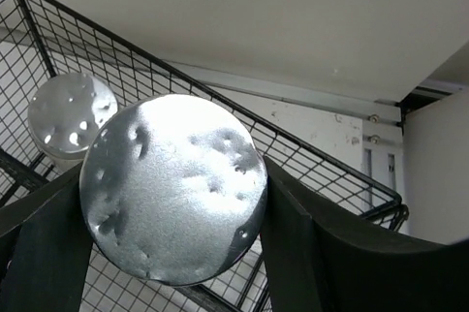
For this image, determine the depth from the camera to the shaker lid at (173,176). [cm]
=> 11.4cm
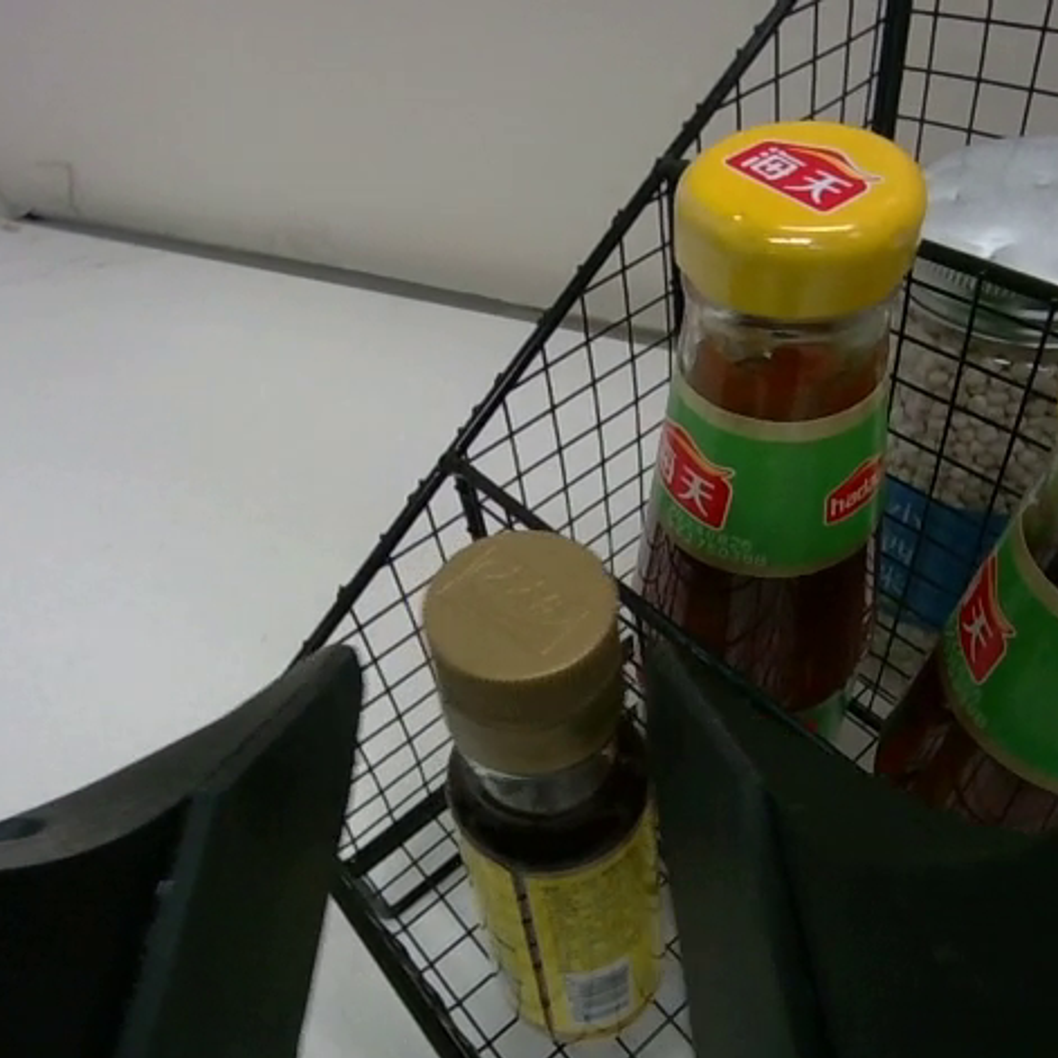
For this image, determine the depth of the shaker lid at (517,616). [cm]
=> 12.0cm
